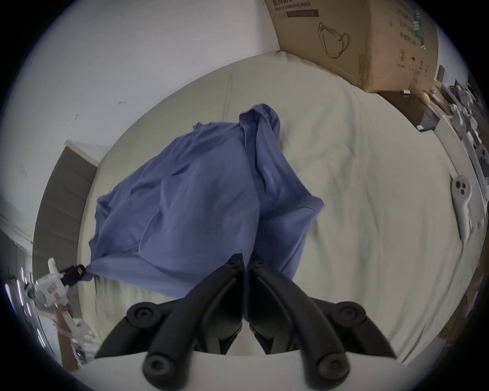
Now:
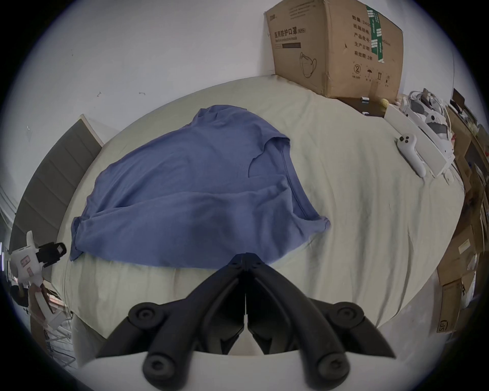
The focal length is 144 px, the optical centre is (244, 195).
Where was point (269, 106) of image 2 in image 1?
[295, 117]
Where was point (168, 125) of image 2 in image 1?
[152, 155]
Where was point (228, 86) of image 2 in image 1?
[223, 75]
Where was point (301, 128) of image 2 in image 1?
[358, 184]
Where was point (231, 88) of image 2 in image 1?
[228, 78]
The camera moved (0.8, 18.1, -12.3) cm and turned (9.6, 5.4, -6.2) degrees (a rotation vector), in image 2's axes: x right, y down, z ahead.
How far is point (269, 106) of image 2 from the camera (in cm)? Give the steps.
Match in image 1: (295, 117)
Lens distortion: too large to triangulate
Depth: about 38.6 cm
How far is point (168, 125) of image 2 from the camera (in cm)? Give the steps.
Match in image 1: (152, 155)
Lens distortion: too large to triangulate
Depth: about 46.3 cm
